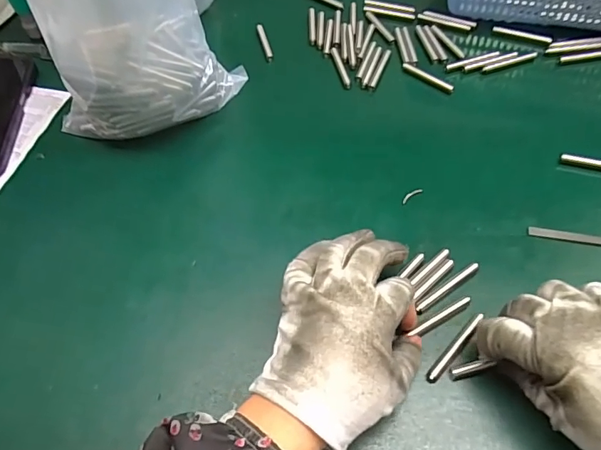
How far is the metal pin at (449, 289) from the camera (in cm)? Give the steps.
Edge pixels: (416, 310), (478, 264)
True span ≈ 5.5 cm
Apparent span = sqrt((478 - 416)^2 + (310 - 264)^2) = 77 px
Focal length ≈ 470 px
Distance from the camera = focal length * true span / apparent span = 470 * 5.5 / 77 = 33.6 cm
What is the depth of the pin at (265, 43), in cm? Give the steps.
Edge pixels: (258, 23), (271, 61)
True span ≈ 4.3 cm
Apparent span = sqrt((271 - 258)^2 + (61 - 23)^2) = 40 px
Distance from the camera = focal length * true span / apparent span = 470 * 4.3 / 40 = 50.5 cm
